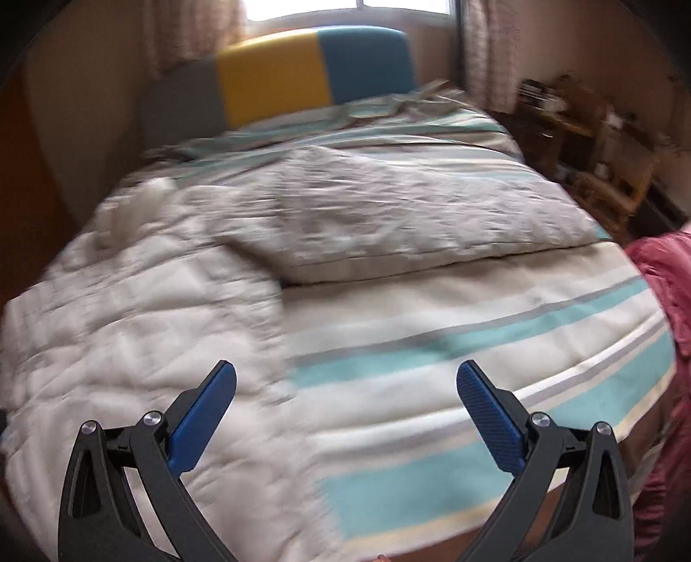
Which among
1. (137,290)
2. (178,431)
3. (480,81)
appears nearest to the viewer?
(178,431)

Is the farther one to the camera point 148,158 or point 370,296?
point 148,158

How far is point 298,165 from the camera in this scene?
266 mm

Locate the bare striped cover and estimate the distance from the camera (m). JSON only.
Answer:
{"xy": [497, 346], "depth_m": 0.175}

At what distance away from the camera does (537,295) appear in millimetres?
200

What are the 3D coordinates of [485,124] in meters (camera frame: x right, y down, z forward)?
(0.414, -0.488, 0.595)

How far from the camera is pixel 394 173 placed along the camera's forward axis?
281 millimetres

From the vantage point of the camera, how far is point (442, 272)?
0.233 metres

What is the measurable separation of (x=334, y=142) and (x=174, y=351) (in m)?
0.604

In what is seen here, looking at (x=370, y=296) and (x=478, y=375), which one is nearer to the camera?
(x=478, y=375)

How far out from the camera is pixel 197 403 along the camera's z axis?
77 millimetres

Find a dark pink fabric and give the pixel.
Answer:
(665, 303)

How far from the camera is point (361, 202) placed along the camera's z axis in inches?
9.81

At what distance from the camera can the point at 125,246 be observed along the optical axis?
0.305 metres

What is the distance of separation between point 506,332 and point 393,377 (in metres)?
0.100

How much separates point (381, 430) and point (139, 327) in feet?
0.672

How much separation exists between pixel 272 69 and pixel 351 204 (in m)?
0.867

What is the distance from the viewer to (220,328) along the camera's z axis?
0.589ft

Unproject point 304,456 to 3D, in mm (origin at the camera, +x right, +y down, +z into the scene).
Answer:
(-23, 95, 129)
